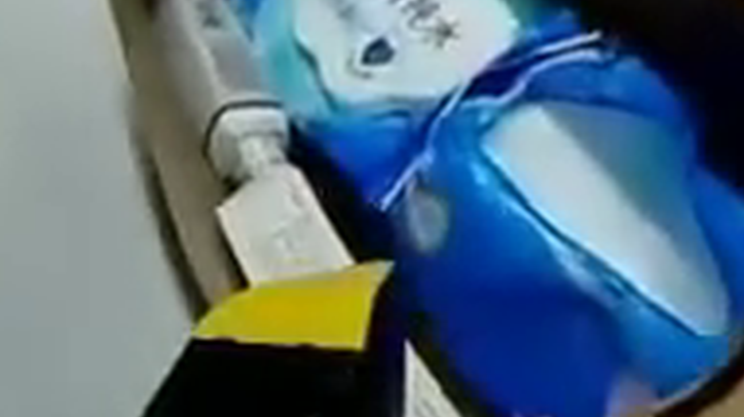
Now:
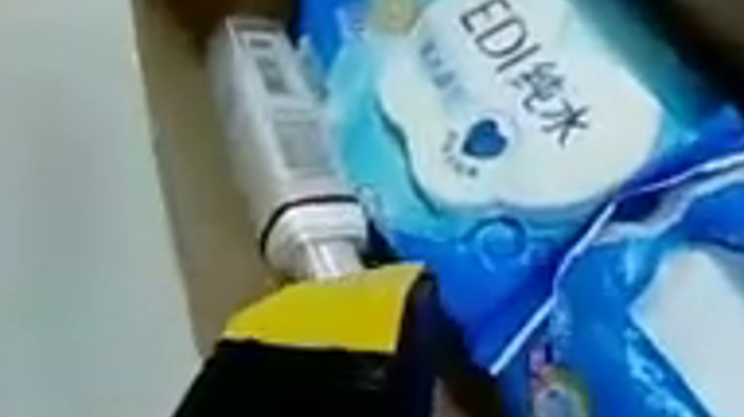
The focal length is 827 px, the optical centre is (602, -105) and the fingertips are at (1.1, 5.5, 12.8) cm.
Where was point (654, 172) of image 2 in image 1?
[504, 57]
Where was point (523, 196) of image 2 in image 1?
[408, 90]
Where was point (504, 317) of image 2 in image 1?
[390, 168]
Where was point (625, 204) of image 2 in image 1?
[481, 80]
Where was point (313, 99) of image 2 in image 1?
[243, 34]
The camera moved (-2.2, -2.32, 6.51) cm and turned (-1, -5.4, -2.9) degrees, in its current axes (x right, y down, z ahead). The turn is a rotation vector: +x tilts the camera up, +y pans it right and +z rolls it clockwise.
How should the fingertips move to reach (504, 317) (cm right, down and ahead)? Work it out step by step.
In image 1: (390, 168)
Lens distortion: too large to triangulate
Estimated depth ≈ 17.6 cm
Right of the camera ≈ -2.3 cm
Down from the camera ≈ 9.9 cm
From the fingertips = (right, down, depth) - fingertips = (-2.3, 9.9, 17.6) - (1.1, 5.5, 12.8) = (-3.4, 4.4, 4.8) cm
Would the fingertips close on that exact spot? no
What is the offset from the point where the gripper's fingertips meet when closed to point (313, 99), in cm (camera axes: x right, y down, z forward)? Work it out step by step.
In image 1: (243, 34)
Lens distortion: significant, but it mostly cancels in the depth
With the camera's turn undone = (243, 34) rotated by (1, 5.4, 2.9) degrees = (327, -1)
Disparity in y = -1 - 99 = -100 px
Pixels from centre = -1 - (-105) = 104 px
Depth = (focal length × move down - pixels from centre × move ahead) / disparity = (827 × (-2.32) - 104 × 6.51) / (-100) = (-1918.64 - 677.04) / (-100) = -2595.68 / (-100) = 26.0 cm
Right of the camera ≈ -9.7 cm
Down from the camera ≈ 6.8 cm
From the fingertips = (right, down, depth) - fingertips = (-9.7, 6.8, 26.0) - (1.1, 5.5, 12.8) = (-10.8, 1.3, 13.2) cm
Would the fingertips close on that exact spot? no
